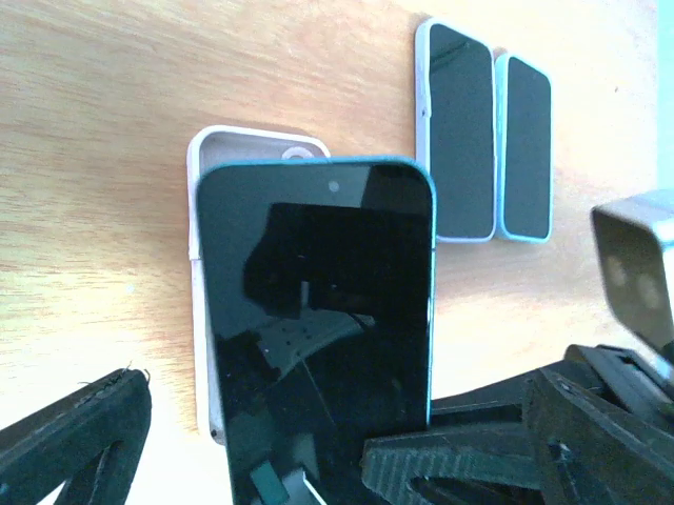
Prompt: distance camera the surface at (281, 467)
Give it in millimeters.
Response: Looks like 139 millimeters.

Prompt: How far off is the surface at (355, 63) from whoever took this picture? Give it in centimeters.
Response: Around 24.8 centimeters.

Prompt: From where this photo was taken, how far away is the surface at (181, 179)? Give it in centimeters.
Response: I'd estimate 18.8 centimeters.

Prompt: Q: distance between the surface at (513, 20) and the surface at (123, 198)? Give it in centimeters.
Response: Straight line: 34.7 centimeters.

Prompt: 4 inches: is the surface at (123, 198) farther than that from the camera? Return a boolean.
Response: true

